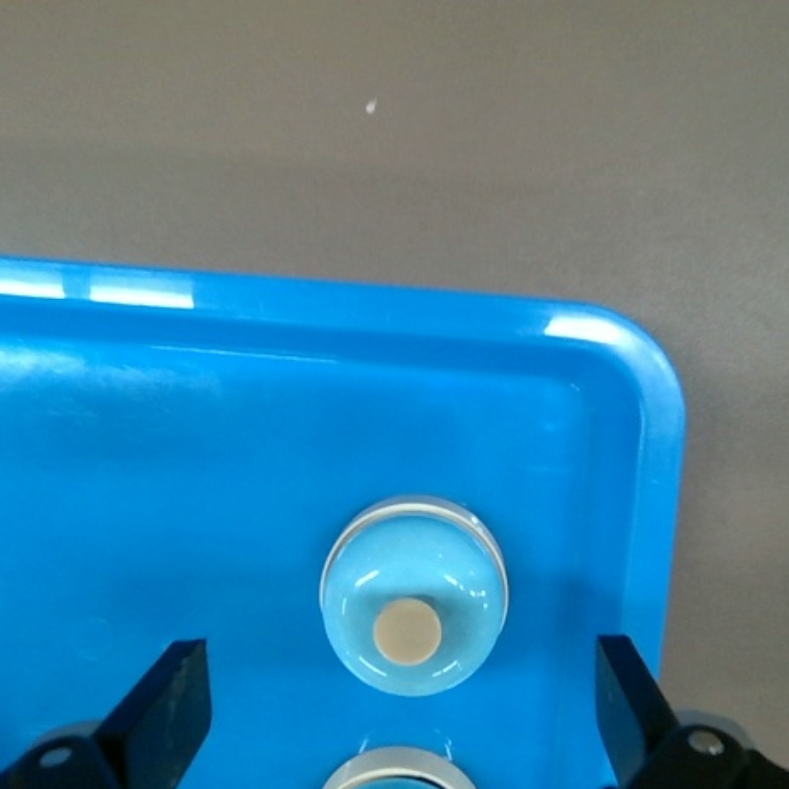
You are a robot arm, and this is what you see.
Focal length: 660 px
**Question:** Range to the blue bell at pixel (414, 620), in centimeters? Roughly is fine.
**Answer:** 19

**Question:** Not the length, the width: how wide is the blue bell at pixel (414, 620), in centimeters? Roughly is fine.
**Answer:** 6

